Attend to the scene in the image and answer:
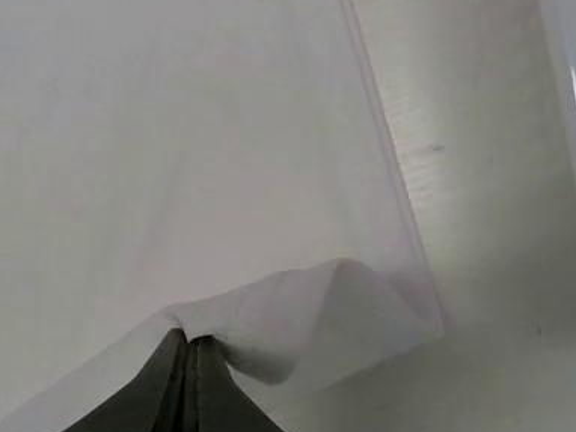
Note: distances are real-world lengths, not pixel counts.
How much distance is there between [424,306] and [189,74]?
0.424 ft

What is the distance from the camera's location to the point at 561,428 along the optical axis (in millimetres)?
220

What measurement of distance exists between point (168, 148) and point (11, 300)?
0.10m

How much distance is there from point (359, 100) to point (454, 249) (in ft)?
0.22

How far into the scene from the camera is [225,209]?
23.7 cm

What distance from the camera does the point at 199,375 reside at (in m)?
0.11

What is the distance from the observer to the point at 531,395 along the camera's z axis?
0.727ft

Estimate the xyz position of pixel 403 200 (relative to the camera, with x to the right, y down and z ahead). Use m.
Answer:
(0.043, -0.005, 0.230)

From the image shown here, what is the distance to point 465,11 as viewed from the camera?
0.23 metres

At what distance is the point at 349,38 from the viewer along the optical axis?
0.23 metres

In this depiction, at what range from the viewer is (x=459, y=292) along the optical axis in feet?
0.74

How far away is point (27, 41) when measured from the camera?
9.81 inches

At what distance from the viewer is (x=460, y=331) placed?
8.87 inches

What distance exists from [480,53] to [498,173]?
4.4 centimetres

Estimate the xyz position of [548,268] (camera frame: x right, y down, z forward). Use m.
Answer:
(0.093, 0.020, 0.224)

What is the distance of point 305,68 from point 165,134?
0.200 ft

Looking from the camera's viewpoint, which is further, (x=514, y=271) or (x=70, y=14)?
(x=70, y=14)

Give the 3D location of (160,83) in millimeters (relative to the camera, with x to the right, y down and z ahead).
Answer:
(-52, -54, 242)

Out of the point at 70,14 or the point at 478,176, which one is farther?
the point at 70,14

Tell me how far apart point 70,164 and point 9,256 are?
0.05 meters
